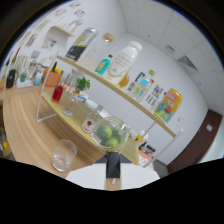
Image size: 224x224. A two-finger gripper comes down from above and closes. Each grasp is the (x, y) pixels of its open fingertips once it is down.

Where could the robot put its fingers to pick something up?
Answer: [[52, 145], [76, 159]]

